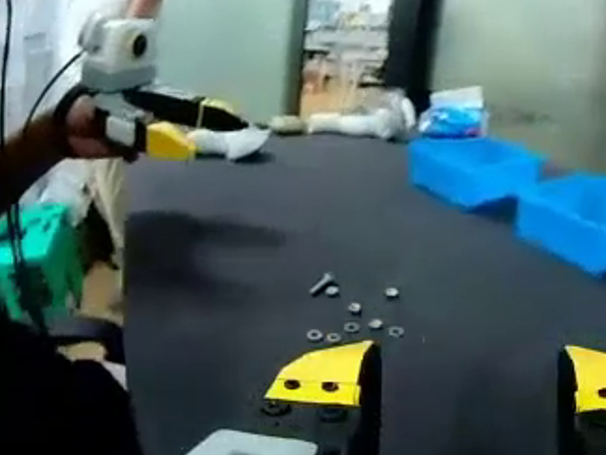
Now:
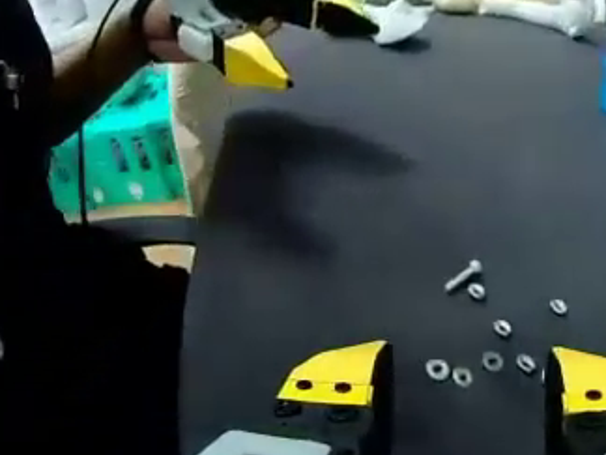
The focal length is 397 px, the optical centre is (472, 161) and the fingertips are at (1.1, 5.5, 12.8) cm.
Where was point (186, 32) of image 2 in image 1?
[113, 122]
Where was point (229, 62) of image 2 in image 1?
[150, 140]
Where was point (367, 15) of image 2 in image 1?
[238, 116]
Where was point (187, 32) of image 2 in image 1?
[114, 121]
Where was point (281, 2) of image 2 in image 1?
[175, 107]
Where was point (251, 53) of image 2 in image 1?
[167, 132]
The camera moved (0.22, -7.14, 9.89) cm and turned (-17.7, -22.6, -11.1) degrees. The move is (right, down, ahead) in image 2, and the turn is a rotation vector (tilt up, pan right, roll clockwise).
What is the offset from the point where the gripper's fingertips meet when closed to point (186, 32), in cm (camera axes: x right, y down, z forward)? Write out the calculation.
Match in image 1: (113, 122)
Lens distortion: too large to triangulate
Depth by eye ≈ 18.6 cm
Right of the camera ≈ -17.5 cm
Down from the camera ≈ -7.9 cm
Offset = (right, down, depth) − fingertips = (-17.5, -7.9, 18.6) − (1.1, 5.5, 12.8) = (-18.6, -13.4, 5.8) cm
Between the fingers? no
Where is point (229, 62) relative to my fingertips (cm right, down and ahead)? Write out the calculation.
Match in image 1: (150, 140)
Lens distortion: too large to triangulate
Depth by eye ≈ 19.0 cm
Right of the camera ≈ -13.9 cm
Down from the camera ≈ -5.6 cm
Offset = (right, down, depth) − fingertips = (-13.9, -5.6, 19.0) − (1.1, 5.5, 12.8) = (-15.0, -11.1, 6.2) cm
Between the fingers? no
